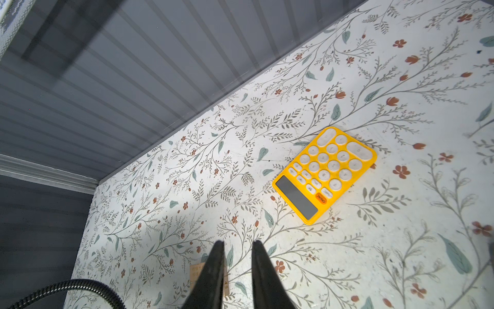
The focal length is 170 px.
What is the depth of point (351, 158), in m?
0.256
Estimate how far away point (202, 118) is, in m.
0.508
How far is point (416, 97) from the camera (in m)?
0.251
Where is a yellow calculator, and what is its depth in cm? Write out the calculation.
Position in the image: (333, 161)
Endpoints: (289, 205), (355, 139)
Span in pixels = √((355 - 289)² + (205 - 139)²) = 93 px
Physical span ≈ 13.8 cm
Distance from the camera = focal length × physical span / span in pixels = 170 × 13.8 / 93 = 25.2 cm
